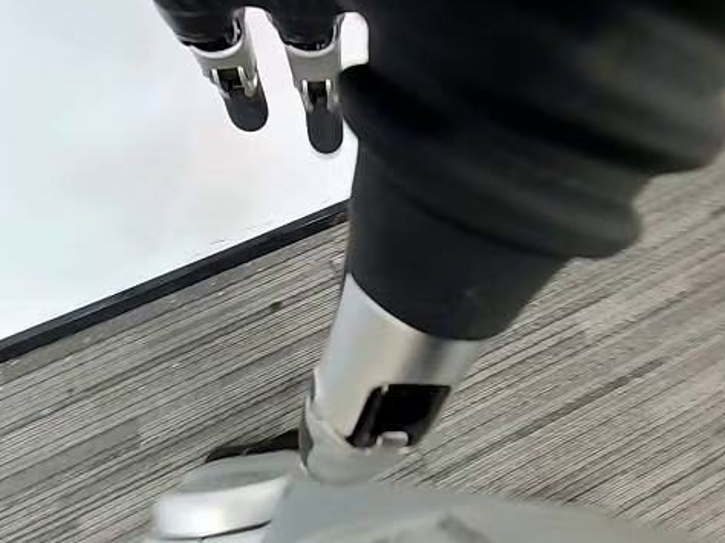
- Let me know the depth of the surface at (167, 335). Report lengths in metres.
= 0.521
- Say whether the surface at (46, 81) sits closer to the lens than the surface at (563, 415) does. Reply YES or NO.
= YES
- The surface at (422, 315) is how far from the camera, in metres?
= 0.069
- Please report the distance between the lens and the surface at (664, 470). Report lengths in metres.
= 0.551
